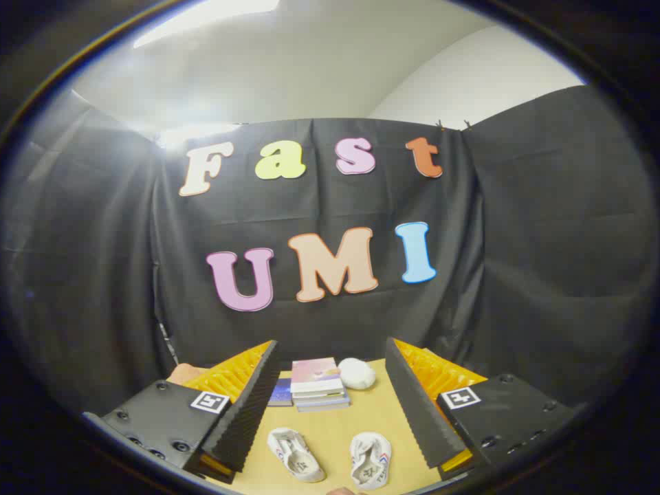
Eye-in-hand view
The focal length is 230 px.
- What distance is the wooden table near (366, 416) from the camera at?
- roughly 18.4 in
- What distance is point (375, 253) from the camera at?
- roughly 38.0 in
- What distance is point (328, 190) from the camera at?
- roughly 38.5 in
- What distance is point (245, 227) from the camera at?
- roughly 37.1 in
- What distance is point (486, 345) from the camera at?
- roughly 33.5 in
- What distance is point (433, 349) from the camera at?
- roughly 36.9 in
